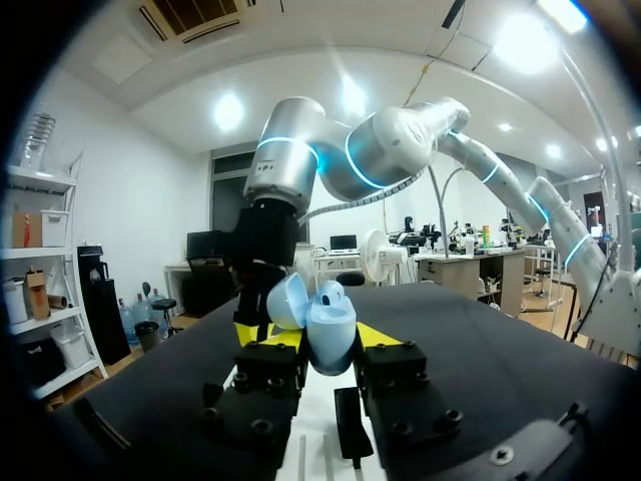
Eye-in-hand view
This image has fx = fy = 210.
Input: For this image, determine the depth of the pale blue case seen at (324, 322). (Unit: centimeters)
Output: 9.4 cm
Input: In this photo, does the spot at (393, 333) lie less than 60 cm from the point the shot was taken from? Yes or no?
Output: Yes
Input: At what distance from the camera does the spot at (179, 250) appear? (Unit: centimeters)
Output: 231.0 cm
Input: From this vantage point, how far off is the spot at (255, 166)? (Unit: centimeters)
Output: 26.2 cm
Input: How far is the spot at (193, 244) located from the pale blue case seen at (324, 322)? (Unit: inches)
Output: 113.6 in
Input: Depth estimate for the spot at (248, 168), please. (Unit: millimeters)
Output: 2920 mm
